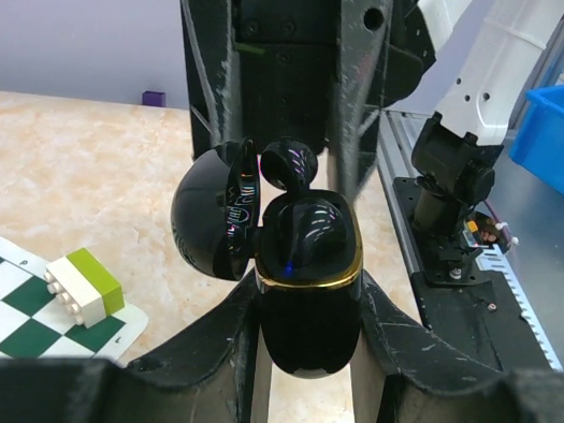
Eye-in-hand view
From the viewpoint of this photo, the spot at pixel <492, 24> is 16.9 inches away.
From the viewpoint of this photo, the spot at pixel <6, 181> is 22.5 inches away.
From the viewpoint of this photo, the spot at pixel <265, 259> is 4.1 inches away.
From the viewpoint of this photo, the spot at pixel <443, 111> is 18.8 inches away.
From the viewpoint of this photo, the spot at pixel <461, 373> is 2.7 inches away.
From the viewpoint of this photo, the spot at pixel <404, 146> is 29.3 inches away.
